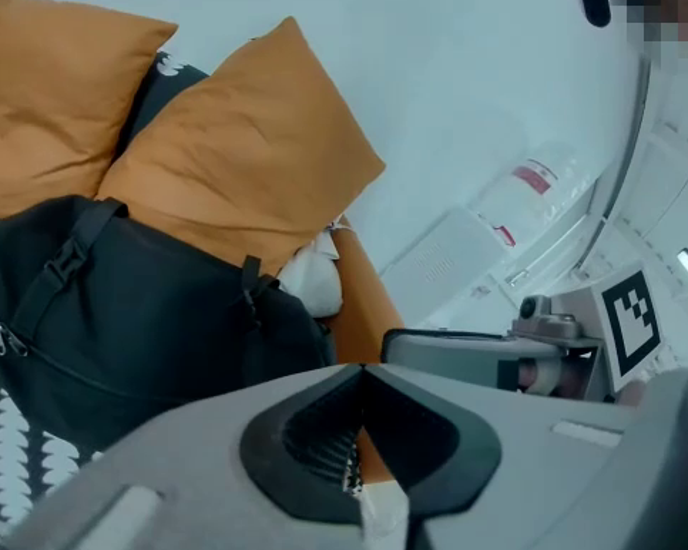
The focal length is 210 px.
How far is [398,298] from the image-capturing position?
88.8 centimetres

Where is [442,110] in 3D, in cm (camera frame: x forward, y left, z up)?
(48.3, -28.0, 47.6)

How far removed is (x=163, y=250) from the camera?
9.80 inches

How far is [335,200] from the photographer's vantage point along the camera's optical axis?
0.433 m

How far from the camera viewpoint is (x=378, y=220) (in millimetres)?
737

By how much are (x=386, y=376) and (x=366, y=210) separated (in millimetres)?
654

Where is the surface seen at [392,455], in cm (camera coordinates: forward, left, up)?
(8.6, -2.2, -8.8)

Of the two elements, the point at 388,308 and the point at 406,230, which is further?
the point at 406,230

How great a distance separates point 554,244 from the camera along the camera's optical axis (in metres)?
2.357

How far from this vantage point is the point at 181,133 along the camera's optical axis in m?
0.245

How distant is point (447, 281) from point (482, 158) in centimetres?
48.7

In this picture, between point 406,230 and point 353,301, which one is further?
point 406,230

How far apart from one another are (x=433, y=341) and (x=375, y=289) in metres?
0.348

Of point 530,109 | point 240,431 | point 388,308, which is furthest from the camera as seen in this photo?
point 530,109

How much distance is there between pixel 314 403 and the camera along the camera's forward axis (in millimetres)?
74

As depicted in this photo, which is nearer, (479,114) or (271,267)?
(271,267)

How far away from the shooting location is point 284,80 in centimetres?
27.4

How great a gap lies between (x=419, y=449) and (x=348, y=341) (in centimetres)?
36.3

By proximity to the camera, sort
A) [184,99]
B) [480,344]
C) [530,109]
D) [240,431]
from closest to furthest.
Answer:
1. [240,431]
2. [480,344]
3. [184,99]
4. [530,109]

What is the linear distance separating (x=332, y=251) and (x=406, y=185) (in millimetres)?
376

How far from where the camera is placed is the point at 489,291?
2.582 feet

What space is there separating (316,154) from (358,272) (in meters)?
0.263

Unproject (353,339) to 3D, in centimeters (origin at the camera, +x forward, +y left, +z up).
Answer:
(41.7, -1.9, -12.8)
